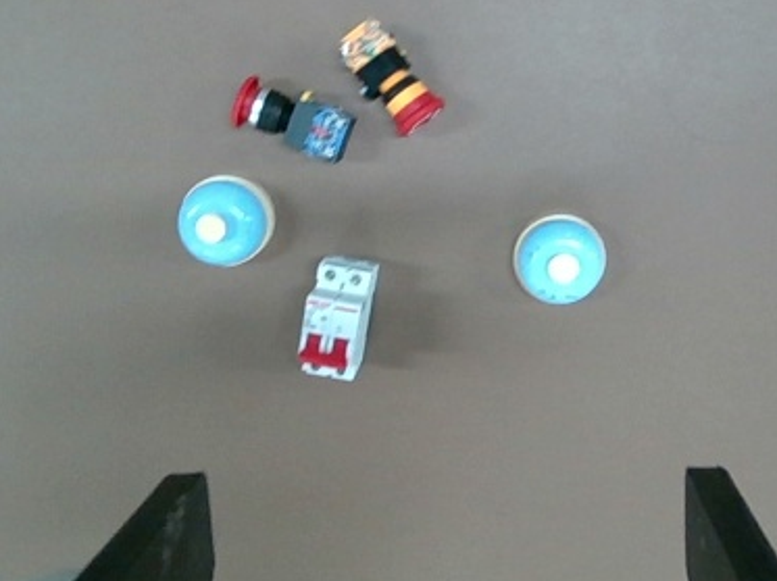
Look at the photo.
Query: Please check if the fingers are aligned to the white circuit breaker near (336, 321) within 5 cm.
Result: no
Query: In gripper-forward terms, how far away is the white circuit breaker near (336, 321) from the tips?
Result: 0.351 m
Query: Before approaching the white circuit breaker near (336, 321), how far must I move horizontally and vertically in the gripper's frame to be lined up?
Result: 0.092 m left; 0.066 m down
